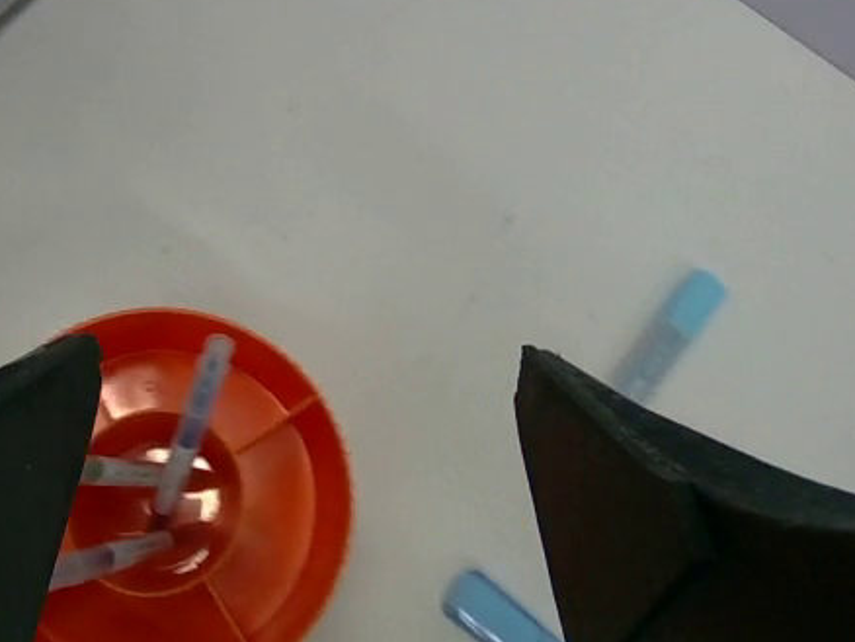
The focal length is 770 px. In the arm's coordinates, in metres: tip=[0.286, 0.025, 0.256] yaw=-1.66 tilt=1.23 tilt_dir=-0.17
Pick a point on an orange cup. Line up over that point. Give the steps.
Orange cup: pixel (221, 531)
Spot straight below the gripper: (235, 443)
Offset right in the picture: about -0.001 m
Offset up in the picture: about -0.029 m
Picture right, in the arm's axes = (cos(yaw), sin(yaw)) = (cos(-1.66), sin(-1.66)) = (-0.089, -0.996)
Picture up, in the arm's axes = (-sin(yaw), cos(yaw)) = (0.996, -0.089)
Move = offset right * picture right + offset up * picture up = -0.001 * (-0.089, -0.996) + (-0.029) * (0.996, -0.089) = (-0.029, 0.004) m
Goal = tip + move = (0.286, 0.025) + (-0.029, 0.004) = (0.257, 0.029) m
Length of the move = sqrt((-0.029)^2 + 0.004^2) = 0.029 m
Already lined up (within 0.02 m)? 0.029 >= 0.02, so no
